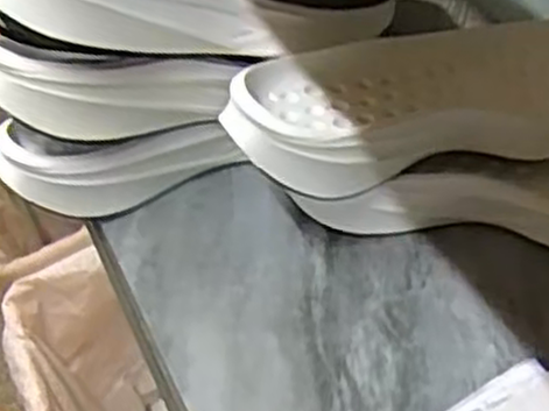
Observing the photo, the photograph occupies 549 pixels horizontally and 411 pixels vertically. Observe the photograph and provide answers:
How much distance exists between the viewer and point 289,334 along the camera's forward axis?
52.5 centimetres

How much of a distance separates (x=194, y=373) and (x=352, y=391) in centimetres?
9.0

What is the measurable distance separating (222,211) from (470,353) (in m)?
0.201

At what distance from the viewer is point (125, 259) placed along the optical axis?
568 millimetres

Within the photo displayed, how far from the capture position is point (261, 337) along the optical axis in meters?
0.524

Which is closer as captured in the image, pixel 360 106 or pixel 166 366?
pixel 166 366

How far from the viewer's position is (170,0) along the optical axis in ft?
1.778

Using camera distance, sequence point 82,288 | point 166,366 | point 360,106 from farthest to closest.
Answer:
point 82,288 > point 360,106 > point 166,366

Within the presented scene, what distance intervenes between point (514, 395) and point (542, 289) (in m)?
0.107

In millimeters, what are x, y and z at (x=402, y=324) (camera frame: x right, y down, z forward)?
(77, 71, 529)

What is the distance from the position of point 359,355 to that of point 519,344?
0.094m

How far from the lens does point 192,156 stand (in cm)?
60.9

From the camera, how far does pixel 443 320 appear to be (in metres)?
0.531

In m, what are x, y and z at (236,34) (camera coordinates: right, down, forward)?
(-0.024, -0.106, 0.560)

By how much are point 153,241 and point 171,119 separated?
8.1 centimetres

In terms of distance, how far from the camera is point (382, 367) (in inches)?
19.92

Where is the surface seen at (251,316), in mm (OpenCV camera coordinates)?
(-14, 67, 536)

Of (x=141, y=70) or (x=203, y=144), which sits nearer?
(x=141, y=70)

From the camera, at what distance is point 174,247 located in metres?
0.586

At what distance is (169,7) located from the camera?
1.777ft

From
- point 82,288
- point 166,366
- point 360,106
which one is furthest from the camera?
point 82,288

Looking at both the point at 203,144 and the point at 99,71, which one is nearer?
the point at 99,71

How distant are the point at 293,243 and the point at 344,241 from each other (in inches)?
1.33
